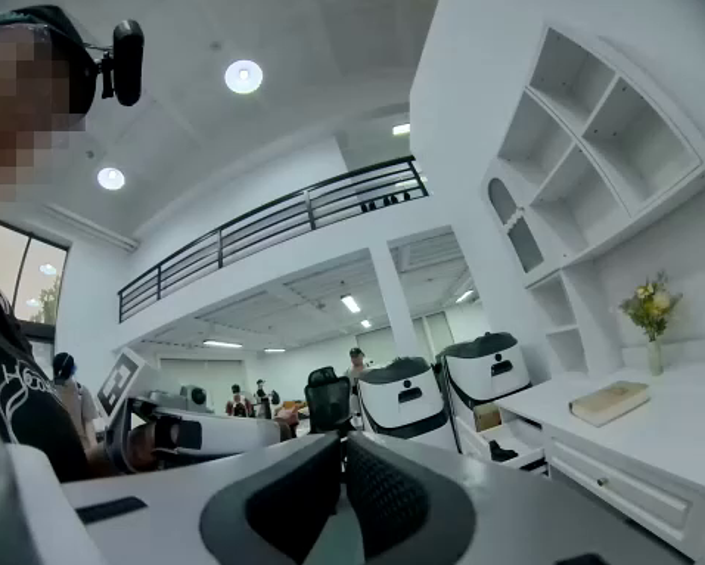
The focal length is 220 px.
Q1. What is the depth value of pixel (390, 375) (centimetres)?
A1. Approximately 133 centimetres.

Q2. Is pixel (319, 424) or is pixel (493, 164) the farther one from the camera?
A2. Probably pixel (319, 424).

Q3. What's the as-the-crow-flies distance from pixel (496, 373) to pixel (319, 375) (centimetres)?
A3. Looks like 152 centimetres.

Q4. How distant is pixel (397, 313) from pixel (401, 419) (centimetres)?
A4. Close to 117 centimetres.

Q5. How far from the camera would you say pixel (401, 419) is (centimetres)?
A5. About 121 centimetres from the camera.

Q6. does the camera sit more than 290 centimetres from pixel (397, 313)
True or false?
A6. False

